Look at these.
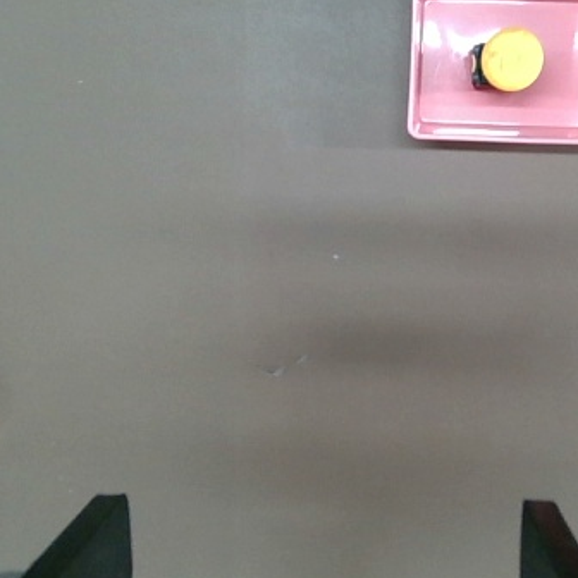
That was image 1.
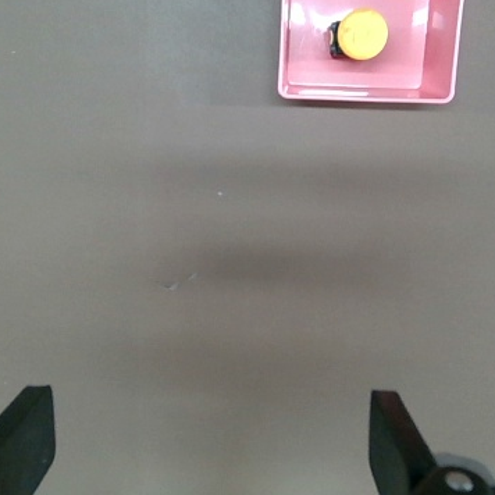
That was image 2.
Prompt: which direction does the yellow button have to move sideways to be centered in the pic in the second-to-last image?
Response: left

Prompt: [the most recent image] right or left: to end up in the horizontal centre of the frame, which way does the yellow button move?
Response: left

